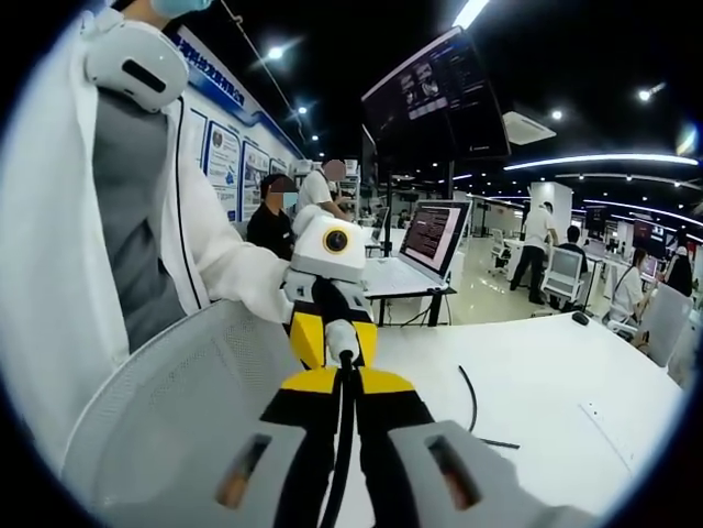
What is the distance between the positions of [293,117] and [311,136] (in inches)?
30.83

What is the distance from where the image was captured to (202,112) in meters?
1.375

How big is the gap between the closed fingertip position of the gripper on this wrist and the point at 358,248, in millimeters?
149

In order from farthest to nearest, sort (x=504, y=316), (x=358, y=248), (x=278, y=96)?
(x=278, y=96)
(x=504, y=316)
(x=358, y=248)

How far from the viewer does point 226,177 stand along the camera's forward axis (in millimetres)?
2017

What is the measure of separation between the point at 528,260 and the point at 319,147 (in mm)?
4606

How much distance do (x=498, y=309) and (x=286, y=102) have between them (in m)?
4.330

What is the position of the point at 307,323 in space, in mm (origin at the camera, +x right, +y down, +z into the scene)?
(-37, 49, 184)

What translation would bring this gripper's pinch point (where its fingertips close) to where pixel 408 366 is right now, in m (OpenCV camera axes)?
(0.126, 0.176, 0.365)

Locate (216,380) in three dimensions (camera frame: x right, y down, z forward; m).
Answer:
(-0.160, 0.136, 0.215)

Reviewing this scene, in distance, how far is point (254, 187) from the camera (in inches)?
106.65

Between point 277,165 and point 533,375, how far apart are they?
4006 millimetres

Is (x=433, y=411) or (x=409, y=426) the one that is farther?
(x=433, y=411)

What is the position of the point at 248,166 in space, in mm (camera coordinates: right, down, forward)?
(-1273, -1208, 2464)

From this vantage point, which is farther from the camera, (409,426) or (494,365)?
(494,365)

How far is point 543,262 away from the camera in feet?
8.528

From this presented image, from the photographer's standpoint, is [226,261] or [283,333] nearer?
[226,261]

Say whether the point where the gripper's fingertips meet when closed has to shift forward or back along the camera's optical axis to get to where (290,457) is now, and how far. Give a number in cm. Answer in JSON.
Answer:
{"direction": "back", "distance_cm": 7.9}

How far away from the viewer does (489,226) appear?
188.45 inches

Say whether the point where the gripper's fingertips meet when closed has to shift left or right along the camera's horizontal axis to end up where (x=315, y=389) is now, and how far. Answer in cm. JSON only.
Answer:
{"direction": "left", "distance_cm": 1.9}

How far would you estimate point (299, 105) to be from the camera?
10.229 feet

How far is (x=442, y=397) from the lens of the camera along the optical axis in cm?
38.3

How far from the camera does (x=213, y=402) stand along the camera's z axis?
0.195 m

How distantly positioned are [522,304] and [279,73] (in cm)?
469.8

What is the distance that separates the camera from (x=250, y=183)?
2595 millimetres

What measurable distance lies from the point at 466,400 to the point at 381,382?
0.407 m

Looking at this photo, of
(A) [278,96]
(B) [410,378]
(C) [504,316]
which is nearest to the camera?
(B) [410,378]
